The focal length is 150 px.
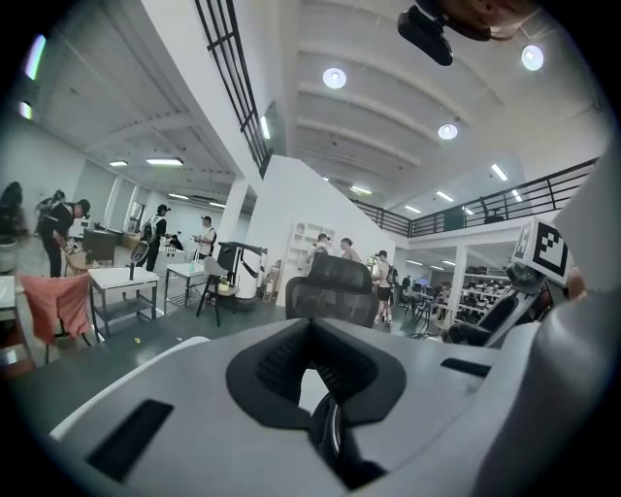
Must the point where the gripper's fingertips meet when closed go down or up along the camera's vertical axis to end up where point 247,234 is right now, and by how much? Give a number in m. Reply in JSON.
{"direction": "up", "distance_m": 0.286}

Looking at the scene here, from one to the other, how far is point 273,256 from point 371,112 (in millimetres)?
5649

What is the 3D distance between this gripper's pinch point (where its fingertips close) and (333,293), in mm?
658

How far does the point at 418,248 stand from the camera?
15.832 feet

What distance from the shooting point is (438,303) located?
315.2 centimetres

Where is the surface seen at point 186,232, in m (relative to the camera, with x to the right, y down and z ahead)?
(-4.909, -0.461, 4.962)

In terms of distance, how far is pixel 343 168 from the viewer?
674.5 centimetres

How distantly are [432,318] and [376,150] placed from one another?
21.171 ft

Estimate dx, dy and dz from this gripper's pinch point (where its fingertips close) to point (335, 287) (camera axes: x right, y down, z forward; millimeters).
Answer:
(130, 173, 621)

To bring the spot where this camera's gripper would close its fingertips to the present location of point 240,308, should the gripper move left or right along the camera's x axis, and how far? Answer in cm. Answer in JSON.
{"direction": "left", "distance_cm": 104.5}

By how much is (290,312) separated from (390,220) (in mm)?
6141

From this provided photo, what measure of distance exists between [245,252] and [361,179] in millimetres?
7136

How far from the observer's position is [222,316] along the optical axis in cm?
175.8

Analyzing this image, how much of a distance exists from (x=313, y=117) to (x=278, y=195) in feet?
12.388

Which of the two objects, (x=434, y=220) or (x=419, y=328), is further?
(x=434, y=220)

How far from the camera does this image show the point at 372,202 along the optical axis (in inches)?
328.17

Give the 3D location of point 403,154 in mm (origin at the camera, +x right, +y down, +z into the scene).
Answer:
(3959, -3723, 4965)

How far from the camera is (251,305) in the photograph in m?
2.161

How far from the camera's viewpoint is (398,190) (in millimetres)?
6680

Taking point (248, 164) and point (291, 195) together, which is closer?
point (248, 164)

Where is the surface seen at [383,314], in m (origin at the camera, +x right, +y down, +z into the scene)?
(1.817, 1.693, 3.123)

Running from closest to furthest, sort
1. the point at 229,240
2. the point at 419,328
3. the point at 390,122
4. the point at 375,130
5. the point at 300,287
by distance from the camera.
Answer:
the point at 300,287
the point at 229,240
the point at 419,328
the point at 390,122
the point at 375,130

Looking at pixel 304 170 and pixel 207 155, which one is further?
pixel 304 170

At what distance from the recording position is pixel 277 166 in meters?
3.688

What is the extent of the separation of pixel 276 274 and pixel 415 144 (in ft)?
22.304

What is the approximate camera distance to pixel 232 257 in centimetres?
210.2

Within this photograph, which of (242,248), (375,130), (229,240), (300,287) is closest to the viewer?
(300,287)
